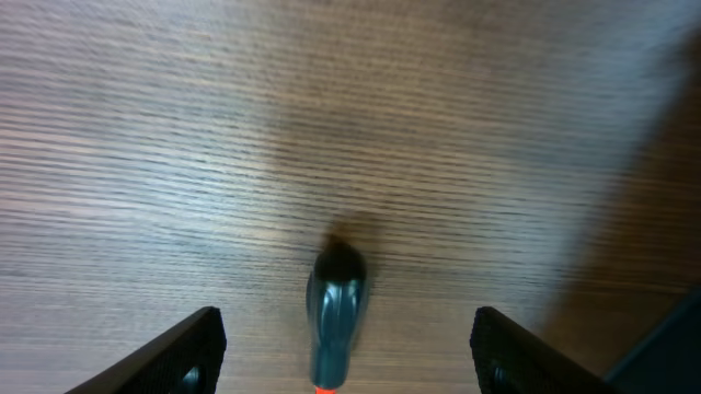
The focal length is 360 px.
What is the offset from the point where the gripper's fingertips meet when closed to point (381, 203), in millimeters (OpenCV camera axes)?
(12, -32, 30)

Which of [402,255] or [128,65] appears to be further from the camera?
[402,255]

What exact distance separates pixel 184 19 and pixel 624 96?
12.8 cm

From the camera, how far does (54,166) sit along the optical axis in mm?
116

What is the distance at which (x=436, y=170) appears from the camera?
0.390 ft

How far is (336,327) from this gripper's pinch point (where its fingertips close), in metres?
0.041

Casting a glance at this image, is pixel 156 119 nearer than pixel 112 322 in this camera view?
Yes

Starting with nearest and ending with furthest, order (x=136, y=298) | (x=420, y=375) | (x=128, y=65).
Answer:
(x=128, y=65)
(x=136, y=298)
(x=420, y=375)

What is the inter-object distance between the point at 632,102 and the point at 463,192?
5.6 cm

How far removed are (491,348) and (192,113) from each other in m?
0.105

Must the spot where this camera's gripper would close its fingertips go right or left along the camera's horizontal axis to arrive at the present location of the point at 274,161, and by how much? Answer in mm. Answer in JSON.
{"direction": "left", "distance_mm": 24}

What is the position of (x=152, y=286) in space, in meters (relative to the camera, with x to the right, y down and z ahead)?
(-0.082, 0.037, 0.147)

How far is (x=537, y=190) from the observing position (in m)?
0.124

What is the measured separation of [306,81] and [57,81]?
7.2 centimetres

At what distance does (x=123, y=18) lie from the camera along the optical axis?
0.304 feet

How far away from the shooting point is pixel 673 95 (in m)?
0.106

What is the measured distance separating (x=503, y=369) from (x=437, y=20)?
8.8cm

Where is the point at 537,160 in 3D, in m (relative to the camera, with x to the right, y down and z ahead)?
(0.062, -0.013, 0.117)

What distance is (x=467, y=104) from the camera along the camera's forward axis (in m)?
0.107

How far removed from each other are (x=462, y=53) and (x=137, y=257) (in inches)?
5.40

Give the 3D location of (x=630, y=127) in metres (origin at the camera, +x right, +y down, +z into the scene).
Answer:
(0.089, -0.022, 0.111)

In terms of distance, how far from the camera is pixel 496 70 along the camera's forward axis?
0.333 ft

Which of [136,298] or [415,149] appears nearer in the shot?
[415,149]

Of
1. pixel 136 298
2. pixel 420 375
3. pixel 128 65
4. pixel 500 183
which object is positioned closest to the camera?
pixel 128 65

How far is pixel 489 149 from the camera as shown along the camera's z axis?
0.115m

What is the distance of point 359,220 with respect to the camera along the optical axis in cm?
13.0

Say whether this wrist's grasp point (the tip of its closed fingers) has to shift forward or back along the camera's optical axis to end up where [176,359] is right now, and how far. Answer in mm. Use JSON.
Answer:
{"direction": "back", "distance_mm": 24}
